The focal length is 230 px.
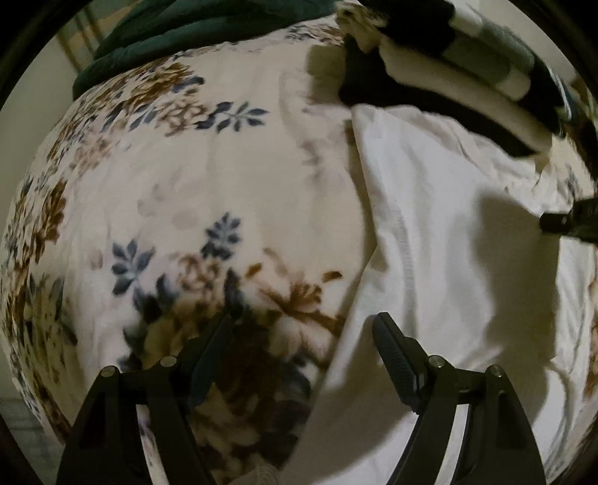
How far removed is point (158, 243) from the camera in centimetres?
15.5

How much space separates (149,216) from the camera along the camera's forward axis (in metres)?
0.164

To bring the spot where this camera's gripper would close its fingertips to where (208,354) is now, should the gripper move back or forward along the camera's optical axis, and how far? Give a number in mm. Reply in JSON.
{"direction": "back", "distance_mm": 49}

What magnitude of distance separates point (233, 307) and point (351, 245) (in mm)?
85

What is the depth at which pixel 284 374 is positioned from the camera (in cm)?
12.2

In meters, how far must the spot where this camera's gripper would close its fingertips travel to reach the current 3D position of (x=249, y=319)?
0.033

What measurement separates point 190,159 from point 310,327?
0.586 feet

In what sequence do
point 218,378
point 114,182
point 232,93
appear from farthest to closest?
point 232,93 > point 114,182 > point 218,378

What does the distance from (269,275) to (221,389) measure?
0.081 metres

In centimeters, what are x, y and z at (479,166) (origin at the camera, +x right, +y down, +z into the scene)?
(17.2, -8.4, 15.9)

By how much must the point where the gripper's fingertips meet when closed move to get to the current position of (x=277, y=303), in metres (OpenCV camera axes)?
(-0.014, -0.004, 0.006)

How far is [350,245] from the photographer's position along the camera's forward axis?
0.145 m

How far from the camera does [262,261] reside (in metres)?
0.146

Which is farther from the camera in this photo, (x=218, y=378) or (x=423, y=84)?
(x=423, y=84)

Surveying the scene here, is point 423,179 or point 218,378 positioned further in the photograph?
point 423,179

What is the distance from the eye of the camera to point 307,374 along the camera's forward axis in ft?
0.399

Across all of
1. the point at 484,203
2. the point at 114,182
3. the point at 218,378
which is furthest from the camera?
the point at 114,182

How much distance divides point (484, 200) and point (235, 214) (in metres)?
0.208

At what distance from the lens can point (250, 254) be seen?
14.8 cm

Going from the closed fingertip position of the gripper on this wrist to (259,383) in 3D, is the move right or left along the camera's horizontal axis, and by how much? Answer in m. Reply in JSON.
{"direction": "left", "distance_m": 0.025}

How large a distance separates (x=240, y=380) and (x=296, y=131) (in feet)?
0.655

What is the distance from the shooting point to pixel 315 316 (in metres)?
0.133

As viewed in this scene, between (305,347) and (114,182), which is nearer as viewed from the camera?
(305,347)

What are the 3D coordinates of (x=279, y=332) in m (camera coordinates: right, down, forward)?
(-0.013, 0.047, 0.131)

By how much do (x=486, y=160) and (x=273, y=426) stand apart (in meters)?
0.292

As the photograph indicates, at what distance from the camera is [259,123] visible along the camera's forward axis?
193mm

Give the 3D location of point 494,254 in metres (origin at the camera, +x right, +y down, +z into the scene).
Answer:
(0.153, 0.001, 0.133)
